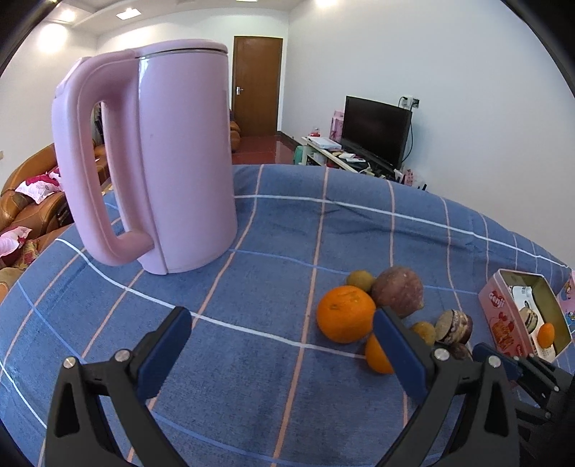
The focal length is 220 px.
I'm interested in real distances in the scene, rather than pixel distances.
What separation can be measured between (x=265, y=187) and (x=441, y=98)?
1.50 meters

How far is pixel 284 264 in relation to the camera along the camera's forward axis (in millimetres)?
227

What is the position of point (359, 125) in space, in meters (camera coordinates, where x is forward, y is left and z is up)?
(1.579, -0.664, 1.020)

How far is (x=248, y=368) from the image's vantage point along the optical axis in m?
0.14

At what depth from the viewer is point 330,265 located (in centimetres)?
23.0

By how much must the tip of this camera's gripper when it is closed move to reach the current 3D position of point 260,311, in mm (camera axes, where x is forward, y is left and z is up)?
(49, 17, -21)

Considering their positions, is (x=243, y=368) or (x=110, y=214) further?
(x=110, y=214)

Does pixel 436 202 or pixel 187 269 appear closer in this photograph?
pixel 187 269

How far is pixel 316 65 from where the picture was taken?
2197mm

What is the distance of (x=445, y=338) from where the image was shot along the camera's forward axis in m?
0.14

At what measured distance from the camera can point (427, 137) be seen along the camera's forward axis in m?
1.12

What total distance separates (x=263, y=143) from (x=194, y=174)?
368.6cm

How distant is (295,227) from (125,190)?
0.19m

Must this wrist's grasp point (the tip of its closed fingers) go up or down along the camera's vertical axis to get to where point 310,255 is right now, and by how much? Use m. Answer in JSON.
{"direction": "up", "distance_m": 0.024}

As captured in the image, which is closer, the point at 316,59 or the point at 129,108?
the point at 129,108

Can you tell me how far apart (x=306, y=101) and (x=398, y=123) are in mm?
2005

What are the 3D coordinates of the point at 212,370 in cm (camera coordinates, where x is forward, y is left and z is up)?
(13.5, 4.9, -9.0)

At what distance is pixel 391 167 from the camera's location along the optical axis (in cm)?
134.4

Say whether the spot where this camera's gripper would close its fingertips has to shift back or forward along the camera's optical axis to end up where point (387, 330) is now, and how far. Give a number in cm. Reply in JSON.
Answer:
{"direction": "back", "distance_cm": 4.3}

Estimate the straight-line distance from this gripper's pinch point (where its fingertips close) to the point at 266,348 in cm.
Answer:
5.1

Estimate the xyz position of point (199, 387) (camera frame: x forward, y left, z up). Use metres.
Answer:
(0.123, 0.057, -0.099)

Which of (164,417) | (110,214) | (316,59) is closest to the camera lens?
(164,417)

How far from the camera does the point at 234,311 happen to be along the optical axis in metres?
0.18

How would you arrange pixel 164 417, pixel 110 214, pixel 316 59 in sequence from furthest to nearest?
pixel 316 59 → pixel 110 214 → pixel 164 417

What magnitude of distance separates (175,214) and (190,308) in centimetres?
8.3

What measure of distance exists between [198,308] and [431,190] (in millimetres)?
1558

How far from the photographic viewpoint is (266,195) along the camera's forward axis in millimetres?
285
